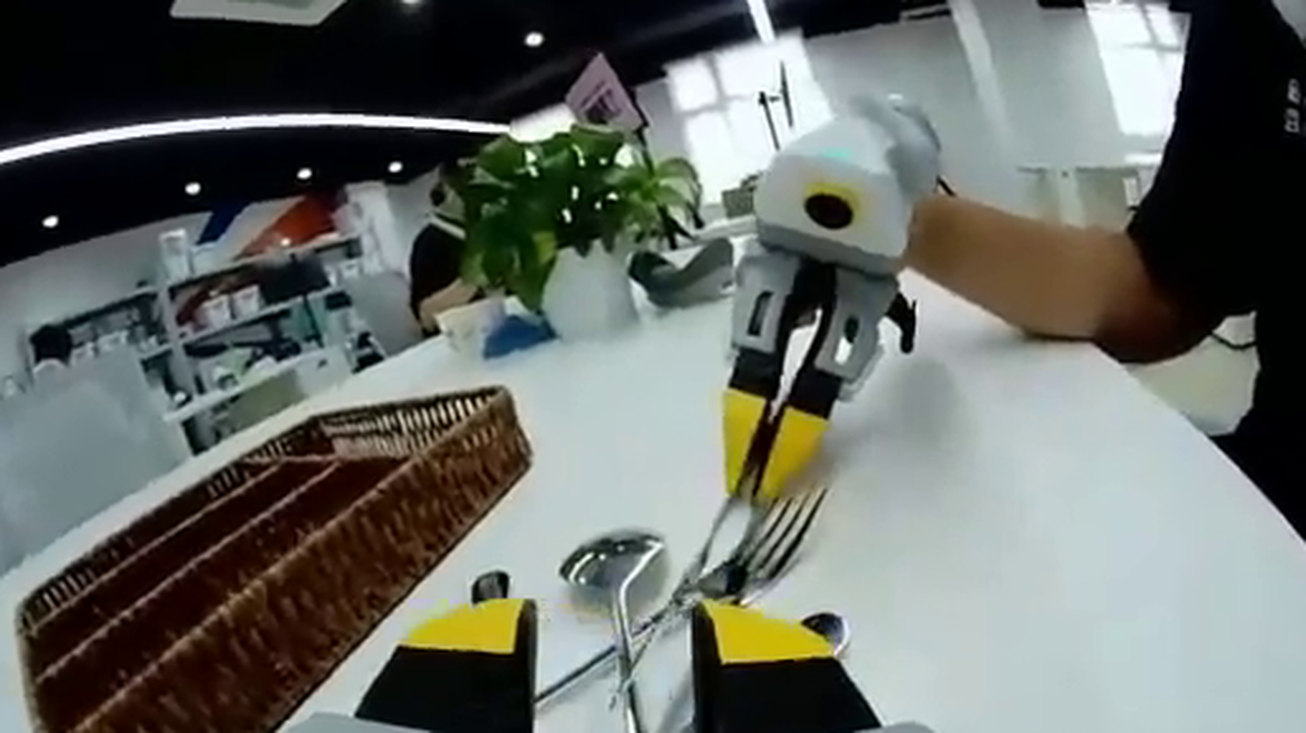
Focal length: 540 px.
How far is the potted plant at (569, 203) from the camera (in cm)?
74.9
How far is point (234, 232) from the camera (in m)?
4.173
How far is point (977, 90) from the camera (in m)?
3.472
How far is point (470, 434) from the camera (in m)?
0.303
